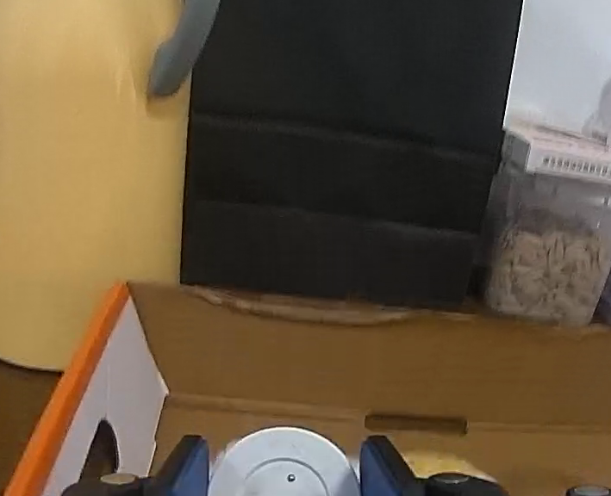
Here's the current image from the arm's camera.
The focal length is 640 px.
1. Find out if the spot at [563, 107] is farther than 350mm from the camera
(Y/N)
Y.
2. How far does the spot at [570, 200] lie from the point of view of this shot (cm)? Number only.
45
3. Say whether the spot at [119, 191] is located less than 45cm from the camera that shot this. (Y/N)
Y.
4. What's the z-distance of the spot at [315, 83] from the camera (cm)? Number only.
45
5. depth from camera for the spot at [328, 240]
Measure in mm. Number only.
479
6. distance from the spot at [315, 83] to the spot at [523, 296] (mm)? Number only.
230
